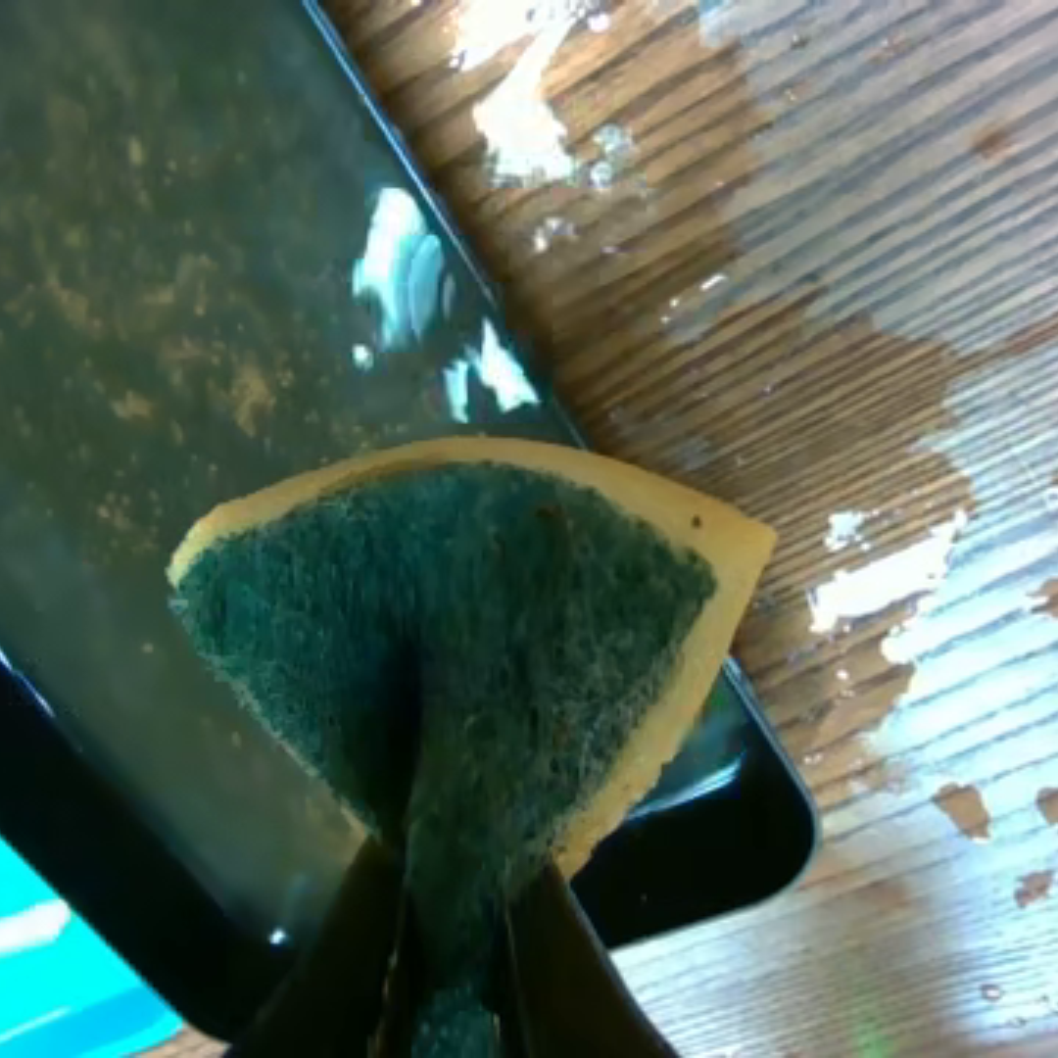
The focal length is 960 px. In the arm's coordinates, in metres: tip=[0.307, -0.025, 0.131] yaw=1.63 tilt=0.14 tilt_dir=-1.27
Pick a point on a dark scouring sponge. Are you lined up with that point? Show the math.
Dark scouring sponge: pixel (480, 583)
Where the gripper would land: (534, 415)
Offset right in the picture ~ 0.003 m
Offset up in the picture ~ 0.031 m, after correcting for the viewing angle (in raw pixels, the point is below the landing spot)
Picture right, in the arm's axes = (cos(yaw), sin(yaw)) = (cos(1.63), sin(1.63)) = (-0.059, 0.998)
Picture up, in the arm's axes = (-sin(yaw), cos(yaw)) = (-0.998, -0.059)
Move = offset right * picture right + offset up * picture up = 0.003 * (-0.059, 0.998) + 0.031 * (-0.998, -0.059) = (-0.031, 0.001) m
Goal = tip + move = (0.307, -0.025) + (-0.031, 0.001) = (0.276, -0.024) m
Distance to move = sqrt((-0.031)**2 + 0.001**2) = 0.031 m
Lined up (within 0.02 m)? 0.031 >= 0.02, so no
